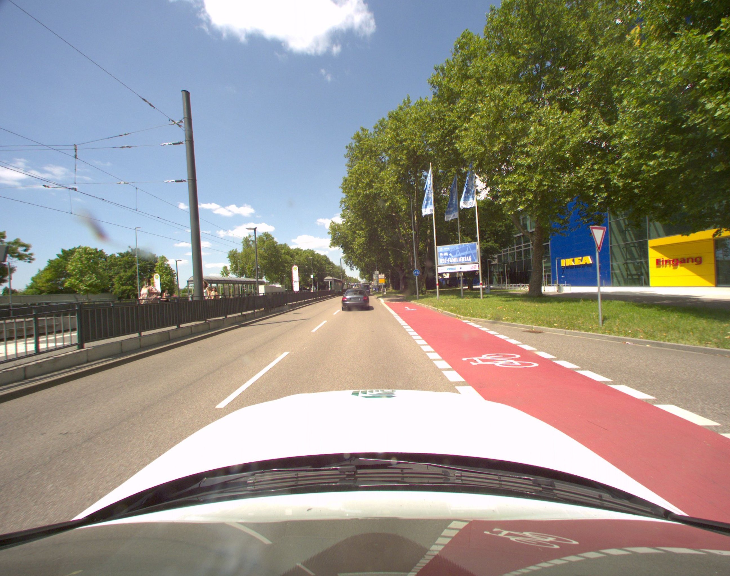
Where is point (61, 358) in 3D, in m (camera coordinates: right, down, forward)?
(-5.78, 1.33, 5.12)

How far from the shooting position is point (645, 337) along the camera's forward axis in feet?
21.8

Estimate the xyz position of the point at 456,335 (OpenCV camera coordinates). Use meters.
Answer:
(2.55, 1.43, 8.09)

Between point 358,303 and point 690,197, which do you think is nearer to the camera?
point 690,197

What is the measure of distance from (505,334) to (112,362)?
961 cm

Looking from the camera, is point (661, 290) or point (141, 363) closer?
point (141, 363)

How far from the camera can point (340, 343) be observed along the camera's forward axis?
7.37 m

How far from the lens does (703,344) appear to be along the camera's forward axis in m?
5.84

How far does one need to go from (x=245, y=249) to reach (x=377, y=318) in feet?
226

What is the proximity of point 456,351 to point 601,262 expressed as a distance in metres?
41.2

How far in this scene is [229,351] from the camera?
6653mm

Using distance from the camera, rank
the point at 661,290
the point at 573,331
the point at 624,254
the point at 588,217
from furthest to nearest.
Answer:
the point at 624,254 > the point at 661,290 > the point at 588,217 > the point at 573,331

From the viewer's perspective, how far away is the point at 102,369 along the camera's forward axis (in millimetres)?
5366

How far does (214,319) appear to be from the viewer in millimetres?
10855

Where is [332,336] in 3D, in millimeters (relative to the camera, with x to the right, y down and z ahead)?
(-1161, 1534, 8459)

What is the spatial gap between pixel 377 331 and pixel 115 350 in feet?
21.9

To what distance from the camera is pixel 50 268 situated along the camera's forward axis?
68951mm

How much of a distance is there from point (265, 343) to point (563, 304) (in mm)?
13700

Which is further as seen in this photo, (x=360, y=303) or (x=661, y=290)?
(x=661, y=290)

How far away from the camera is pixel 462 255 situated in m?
21.1

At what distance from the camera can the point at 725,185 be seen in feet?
28.5

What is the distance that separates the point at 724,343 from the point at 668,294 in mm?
22552

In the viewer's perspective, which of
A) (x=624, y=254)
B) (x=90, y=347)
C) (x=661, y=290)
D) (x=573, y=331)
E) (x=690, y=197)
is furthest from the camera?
(x=624, y=254)
